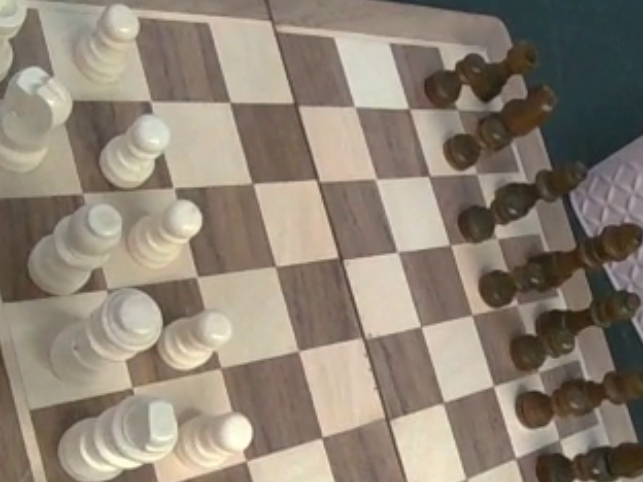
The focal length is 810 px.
What's the camera depth reading for point (205, 120)?
A: 578 mm
B: 289 mm
C: 145 mm
B
camera distance: point (69, 7) less than point (524, 285)?
A: No
B: Yes
B
Does the gap between the lens and point (108, 235) exceed 500 mm?
A: Yes
B: No
B
